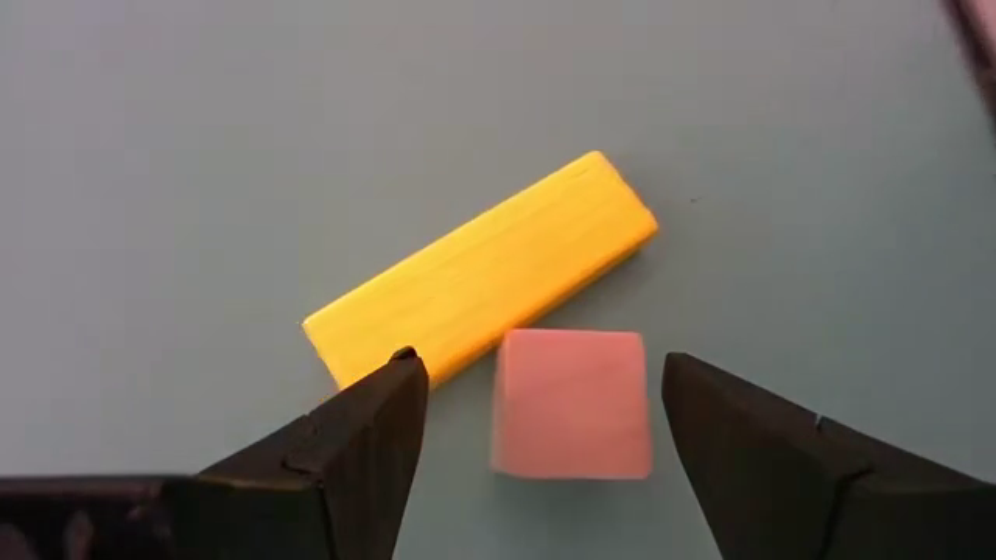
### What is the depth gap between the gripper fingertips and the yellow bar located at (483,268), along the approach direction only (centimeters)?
2.2 centimeters along the approach axis.

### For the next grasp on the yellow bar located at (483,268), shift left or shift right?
The yellow bar located at (483,268)? left.

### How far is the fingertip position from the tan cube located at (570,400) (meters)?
About 0.008 meters from the tan cube located at (570,400).

